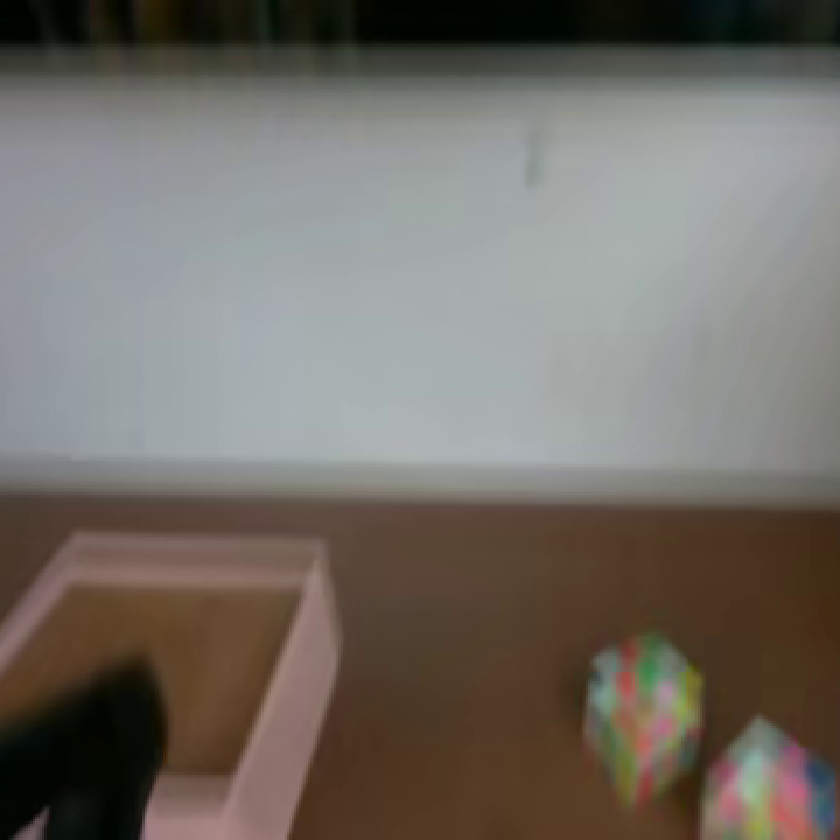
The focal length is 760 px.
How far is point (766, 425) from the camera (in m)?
0.748
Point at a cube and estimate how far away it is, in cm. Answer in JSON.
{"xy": [642, 715], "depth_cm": 48.0}
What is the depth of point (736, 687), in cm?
56.9
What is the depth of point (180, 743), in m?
0.504
